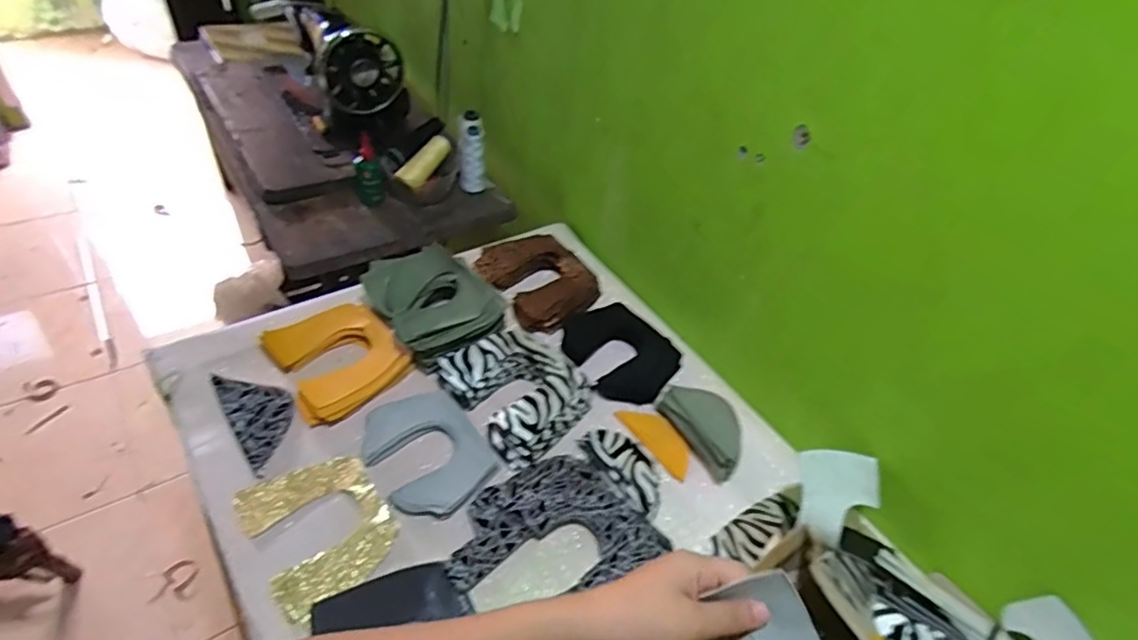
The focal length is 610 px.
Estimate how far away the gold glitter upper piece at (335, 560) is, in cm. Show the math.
Opposite edges: (247, 487), (308, 621)
Physical size ≈ 15.0 cm
Size in the image = sqrt((308 - 247)^2 + (621 - 487)^2) = 147 px
Distance from the camera = focal length * physical size / size in the image = 610 * 15.0 / 147 = 62.2 cm
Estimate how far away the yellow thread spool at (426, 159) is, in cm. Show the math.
Opposite edges: (403, 184), (450, 140)
Physical size ≈ 10.7 cm
Size in the image = sqrt((450 - 403)^2 + (184 - 140)^2) = 64 px
Distance from the camera = focal length * physical size / size in the image = 610 * 10.7 / 64 = 102.0 cm
